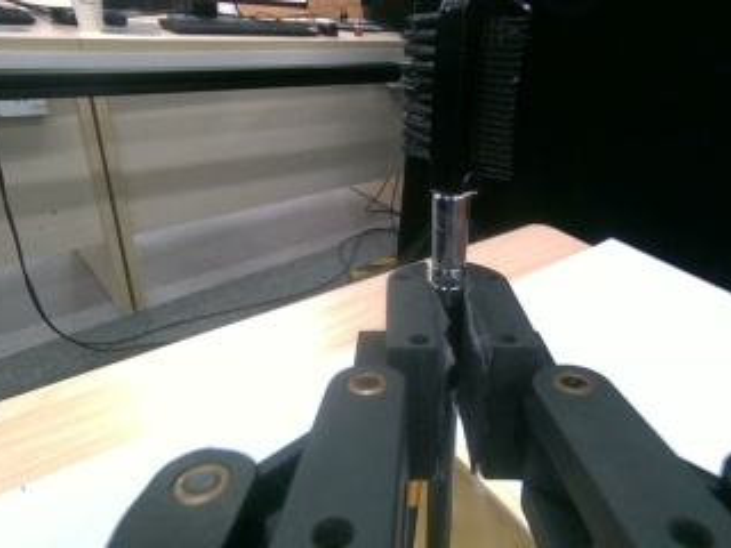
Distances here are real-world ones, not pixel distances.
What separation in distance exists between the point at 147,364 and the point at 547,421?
1.217ft

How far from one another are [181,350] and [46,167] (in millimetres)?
987

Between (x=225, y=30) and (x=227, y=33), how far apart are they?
16 mm

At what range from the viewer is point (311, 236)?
6.255 ft

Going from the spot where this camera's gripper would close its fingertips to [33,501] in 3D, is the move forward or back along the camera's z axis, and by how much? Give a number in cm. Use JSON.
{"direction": "forward", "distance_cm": 14.8}

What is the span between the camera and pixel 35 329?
1371 mm

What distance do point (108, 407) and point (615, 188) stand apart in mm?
1122

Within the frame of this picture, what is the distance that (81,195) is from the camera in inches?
48.08

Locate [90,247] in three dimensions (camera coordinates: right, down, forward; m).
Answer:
(-0.750, -0.072, 1.397)

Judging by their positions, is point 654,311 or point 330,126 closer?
point 654,311

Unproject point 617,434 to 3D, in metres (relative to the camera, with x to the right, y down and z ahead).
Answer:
(0.031, 0.020, 0.059)

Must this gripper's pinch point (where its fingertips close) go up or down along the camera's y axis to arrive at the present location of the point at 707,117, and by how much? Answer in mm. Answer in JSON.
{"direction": "up", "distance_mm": 315}

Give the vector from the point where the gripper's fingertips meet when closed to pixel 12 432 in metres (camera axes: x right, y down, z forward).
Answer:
(-0.235, 0.091, 0.206)

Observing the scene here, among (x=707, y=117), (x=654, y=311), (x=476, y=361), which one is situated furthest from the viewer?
(x=707, y=117)

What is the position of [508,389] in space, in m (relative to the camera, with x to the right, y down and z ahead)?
(0.023, 0.018, 0.077)

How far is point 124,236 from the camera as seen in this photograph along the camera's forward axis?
4.366 ft

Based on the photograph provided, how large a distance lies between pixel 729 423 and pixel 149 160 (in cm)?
131.4

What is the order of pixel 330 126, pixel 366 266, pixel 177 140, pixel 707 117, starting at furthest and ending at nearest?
1. pixel 366 266
2. pixel 330 126
3. pixel 177 140
4. pixel 707 117

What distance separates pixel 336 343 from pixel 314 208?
1644 mm

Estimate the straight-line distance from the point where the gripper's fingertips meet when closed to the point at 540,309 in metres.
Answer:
0.36

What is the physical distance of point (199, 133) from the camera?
4.406 feet

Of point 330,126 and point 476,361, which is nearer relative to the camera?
point 476,361

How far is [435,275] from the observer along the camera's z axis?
3.83 inches

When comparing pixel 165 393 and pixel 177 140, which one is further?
pixel 177 140

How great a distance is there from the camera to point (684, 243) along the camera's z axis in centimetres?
101.7

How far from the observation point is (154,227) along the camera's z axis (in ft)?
4.54

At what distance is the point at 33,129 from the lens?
109.8 cm
